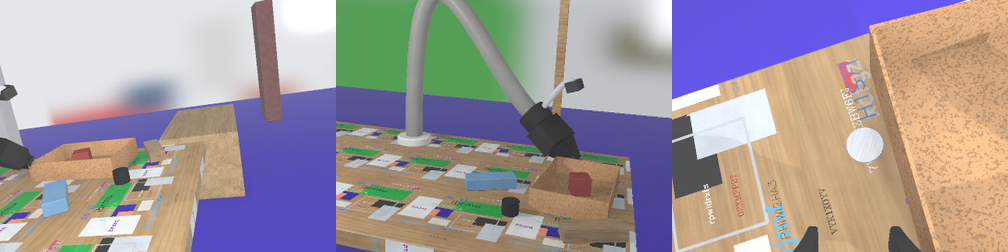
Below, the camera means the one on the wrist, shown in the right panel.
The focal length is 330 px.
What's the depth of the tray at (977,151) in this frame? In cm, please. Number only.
18.9
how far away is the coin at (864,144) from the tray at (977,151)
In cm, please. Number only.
6.4
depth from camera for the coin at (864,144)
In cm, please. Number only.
19.8
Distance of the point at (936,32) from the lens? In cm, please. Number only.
19.6
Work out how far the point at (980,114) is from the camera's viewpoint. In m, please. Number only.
0.197
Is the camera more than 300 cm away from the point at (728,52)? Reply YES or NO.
NO
